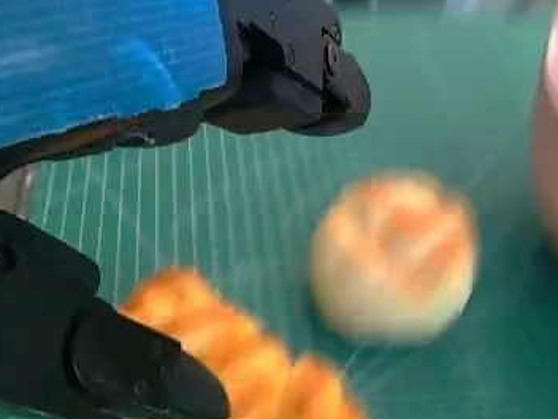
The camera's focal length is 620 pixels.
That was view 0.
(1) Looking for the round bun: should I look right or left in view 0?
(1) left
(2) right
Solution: 2
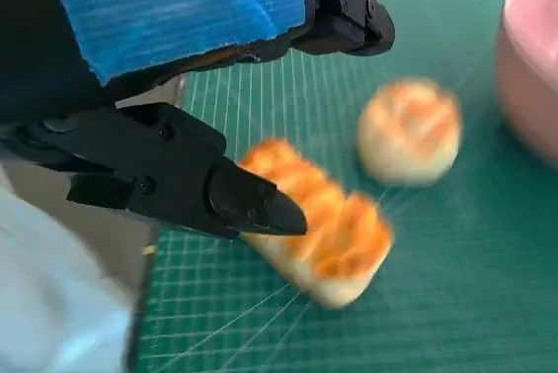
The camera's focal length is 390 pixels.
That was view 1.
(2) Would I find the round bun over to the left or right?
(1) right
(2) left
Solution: 1
